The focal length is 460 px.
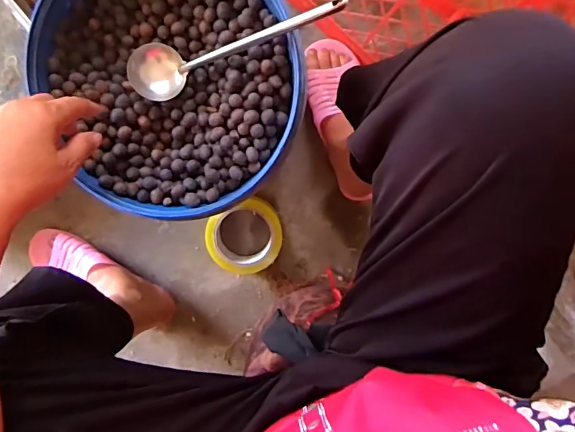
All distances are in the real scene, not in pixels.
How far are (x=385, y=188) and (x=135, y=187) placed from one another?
0.254 meters

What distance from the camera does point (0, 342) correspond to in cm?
34.0

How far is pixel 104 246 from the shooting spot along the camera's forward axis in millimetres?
701

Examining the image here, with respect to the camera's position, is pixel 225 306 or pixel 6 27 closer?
pixel 6 27

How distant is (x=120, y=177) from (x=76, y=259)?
25.8cm

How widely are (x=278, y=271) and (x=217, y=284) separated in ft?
0.324

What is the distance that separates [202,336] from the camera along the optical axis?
72.3cm

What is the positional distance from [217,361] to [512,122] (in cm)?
60.3

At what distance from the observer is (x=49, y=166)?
300 millimetres

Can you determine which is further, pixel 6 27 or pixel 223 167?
pixel 6 27

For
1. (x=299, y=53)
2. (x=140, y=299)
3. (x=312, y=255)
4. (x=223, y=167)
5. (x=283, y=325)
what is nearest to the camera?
(x=299, y=53)

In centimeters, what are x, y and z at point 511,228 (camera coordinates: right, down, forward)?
(13.3, 0.7, 28.6)

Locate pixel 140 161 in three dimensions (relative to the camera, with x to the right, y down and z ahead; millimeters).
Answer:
(-154, -57, 467)

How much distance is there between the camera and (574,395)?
76.1cm

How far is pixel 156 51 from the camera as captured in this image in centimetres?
43.5

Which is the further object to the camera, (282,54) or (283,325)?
(283,325)

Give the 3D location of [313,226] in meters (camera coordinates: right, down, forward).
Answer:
(0.039, 0.016, 0.705)

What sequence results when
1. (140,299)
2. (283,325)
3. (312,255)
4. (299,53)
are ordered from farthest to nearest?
(312,255), (140,299), (283,325), (299,53)

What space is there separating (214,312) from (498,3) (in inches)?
21.90

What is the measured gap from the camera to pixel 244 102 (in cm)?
44.7

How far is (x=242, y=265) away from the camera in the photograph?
0.665 metres

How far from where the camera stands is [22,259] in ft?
2.249

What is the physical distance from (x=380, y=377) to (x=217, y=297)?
1.395 ft
